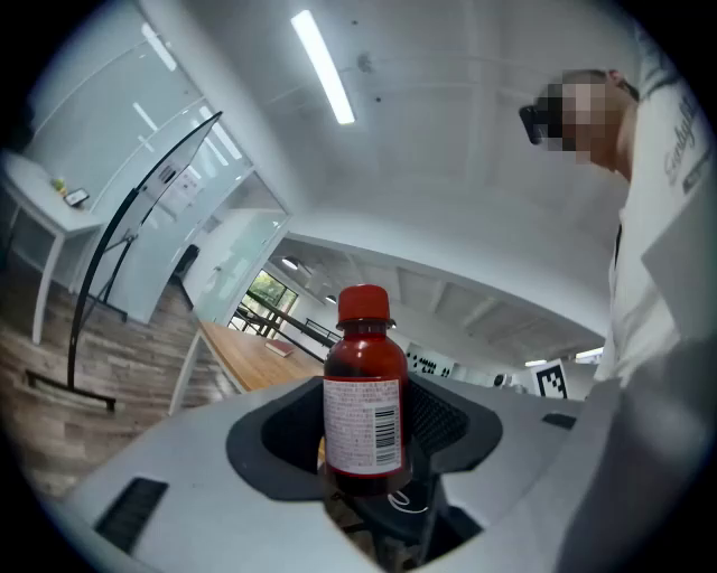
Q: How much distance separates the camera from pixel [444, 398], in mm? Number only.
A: 57
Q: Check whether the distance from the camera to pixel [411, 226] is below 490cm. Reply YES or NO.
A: YES.
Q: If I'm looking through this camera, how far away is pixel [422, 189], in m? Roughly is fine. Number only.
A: 2.48
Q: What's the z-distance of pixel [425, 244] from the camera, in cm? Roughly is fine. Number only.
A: 201
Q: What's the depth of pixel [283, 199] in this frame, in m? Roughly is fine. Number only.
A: 2.38
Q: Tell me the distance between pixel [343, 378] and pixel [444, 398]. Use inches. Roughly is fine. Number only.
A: 2
